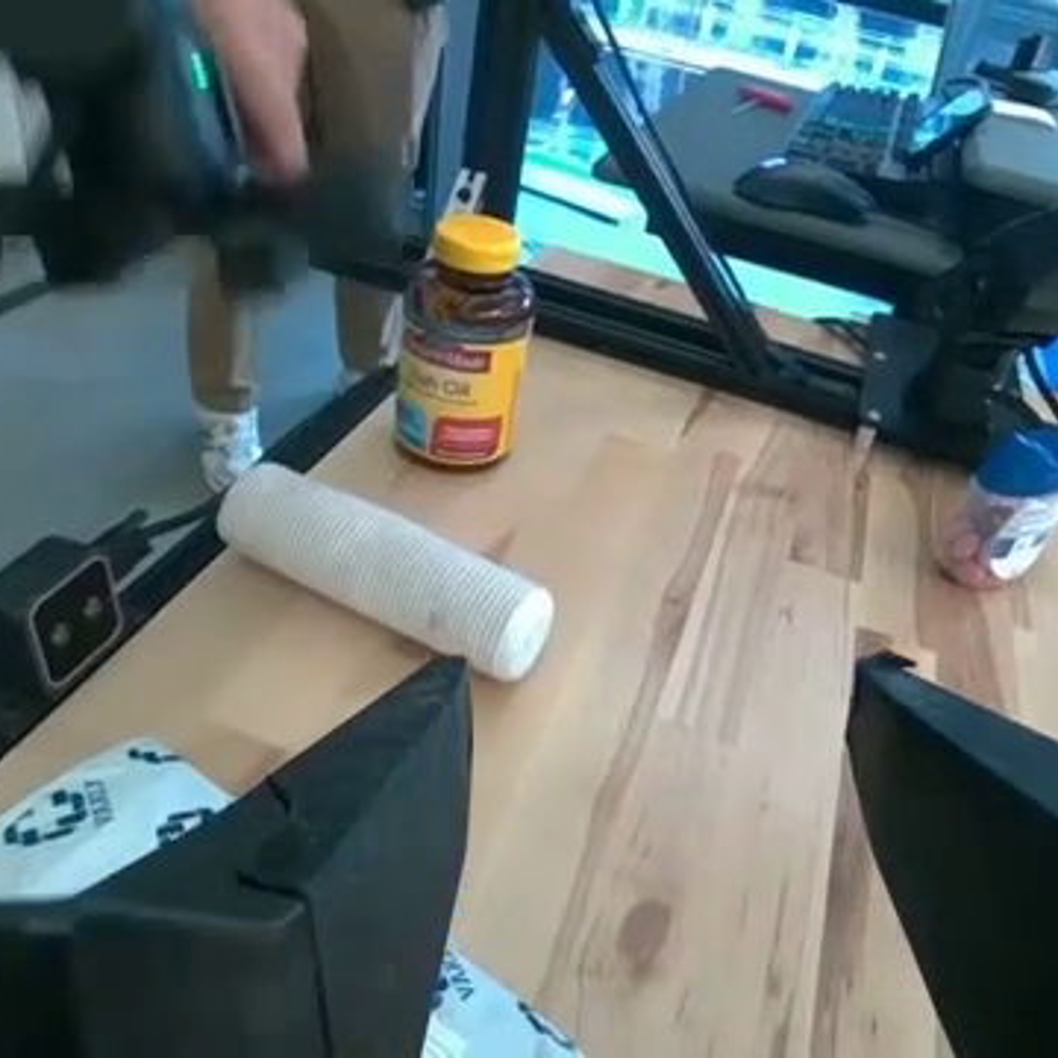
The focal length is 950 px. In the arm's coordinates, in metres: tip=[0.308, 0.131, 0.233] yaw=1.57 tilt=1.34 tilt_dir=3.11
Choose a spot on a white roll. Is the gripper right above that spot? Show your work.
White roll: pixel (348, 548)
Going straight down, the gripper lands: below the image
Offset right in the image: about -0.094 m
Offset up in the image: about 0.277 m
Image right, in the arm's axes = (cos(yaw), sin(yaw)) = (cos(1.57), sin(1.57)) = (0.001, 1.000)
Image up, in the arm's axes = (-sin(yaw), cos(yaw)) = (-1.000, 0.001)
Move = offset right * image right + offset up * image up = -0.094 * (0.001, 1.000) + 0.277 * (-1.000, 0.001) = (-0.277, -0.094) m
Goal = tip + move = (0.308, 0.131) + (-0.277, -0.094) = (0.031, 0.037) m
Distance to move = sqrt((-0.277)^2 + (-0.094)^2) = 0.293 m
Lined up (within 0.02 m)? 0.293 >= 0.02, so no
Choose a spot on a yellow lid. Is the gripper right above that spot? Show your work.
Yellow lid: pixel (480, 239)
Going straight down, the gripper lands: below the image
Offset right in the image: about -0.057 m
Offset up in the image: about 0.429 m
Image right, in the arm's axes = (cos(yaw), sin(yaw)) = (cos(1.57), sin(1.57)) = (0.001, 1.000)
Image up, in the arm's axes = (-sin(yaw), cos(yaw)) = (-1.000, 0.001)
Move = offset right * image right + offset up * image up = -0.057 * (0.001, 1.000) + 0.429 * (-1.000, 0.001) = (-0.429, -0.057) m
Goal = tip + move = (0.308, 0.131) + (-0.429, -0.057) = (-0.121, 0.074) m
Distance to move = sqrt((-0.429)^2 + (-0.057)^2) = 0.433 m
Lined up (within 0.02 m)? 0.433 >= 0.02, so no
